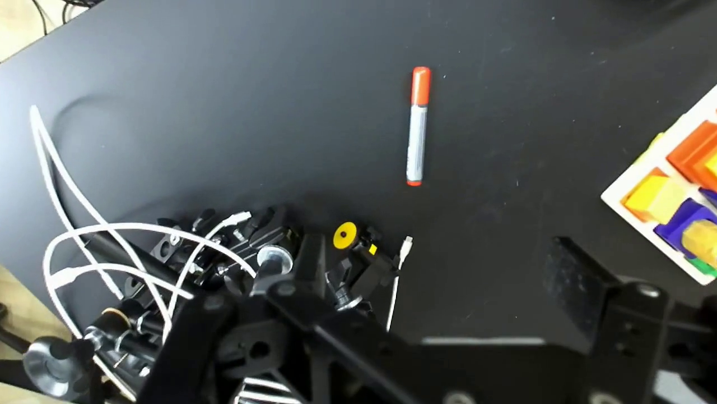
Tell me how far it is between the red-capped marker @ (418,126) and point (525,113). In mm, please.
approximately 125mm
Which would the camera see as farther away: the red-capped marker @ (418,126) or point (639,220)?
point (639,220)
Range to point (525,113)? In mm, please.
approximately 462mm
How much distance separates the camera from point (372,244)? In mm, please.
approximately 497mm
